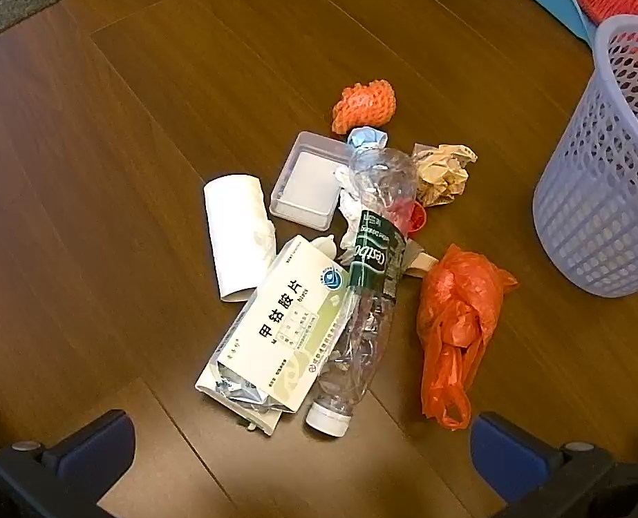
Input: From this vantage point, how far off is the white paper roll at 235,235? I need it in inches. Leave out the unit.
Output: 15.4
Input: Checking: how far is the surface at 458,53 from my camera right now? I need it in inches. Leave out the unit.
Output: 21.8
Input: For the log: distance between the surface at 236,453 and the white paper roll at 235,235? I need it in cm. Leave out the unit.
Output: 16.4
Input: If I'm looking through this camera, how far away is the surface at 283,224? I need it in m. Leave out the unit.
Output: 0.429
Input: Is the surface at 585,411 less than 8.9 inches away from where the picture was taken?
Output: no
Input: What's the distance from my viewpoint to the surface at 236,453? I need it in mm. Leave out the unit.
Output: 349
